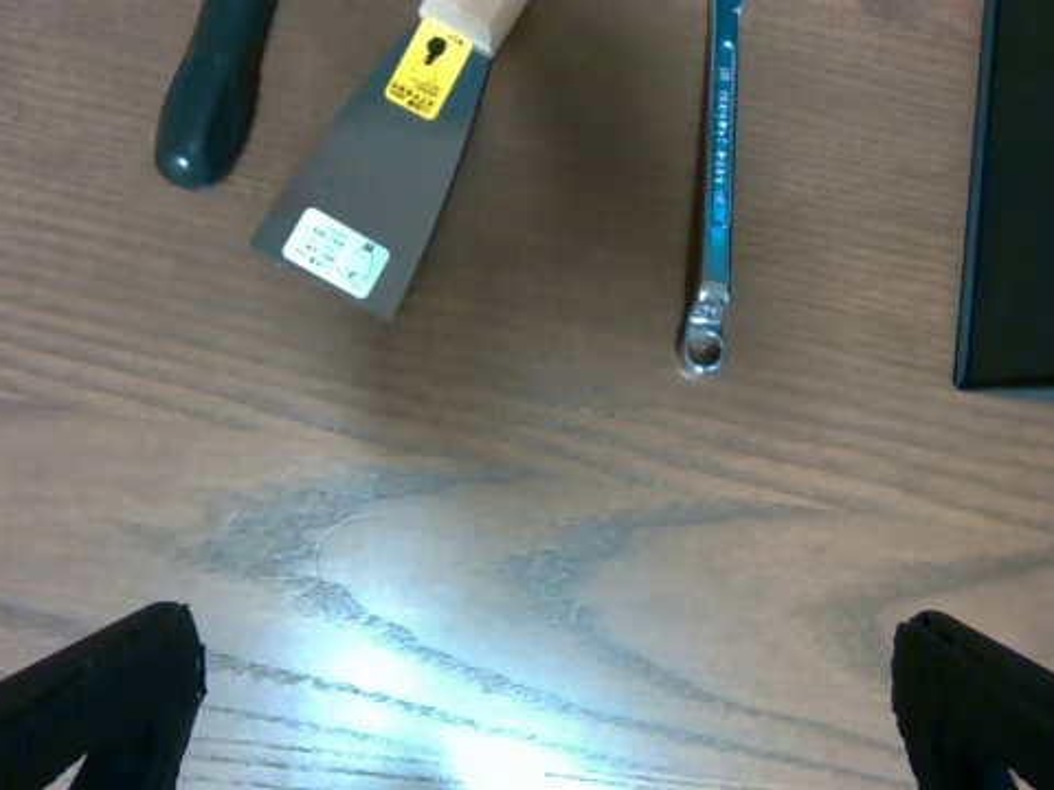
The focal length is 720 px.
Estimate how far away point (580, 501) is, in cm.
24.0
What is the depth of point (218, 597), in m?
0.226
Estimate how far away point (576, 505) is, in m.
0.240
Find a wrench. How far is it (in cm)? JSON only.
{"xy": [703, 332], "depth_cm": 23.8}
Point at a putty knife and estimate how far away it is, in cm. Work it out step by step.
Position in the image: (352, 220)
Endpoints: (347, 103), (458, 161)
Apparent span = √((458 - 347)² + (161 - 103)²) = 125 px
Physical span ≈ 4.0 cm
Depth = focal length · physical span / apparent span = 720 · 4.0 / 125 = 23.0 cm
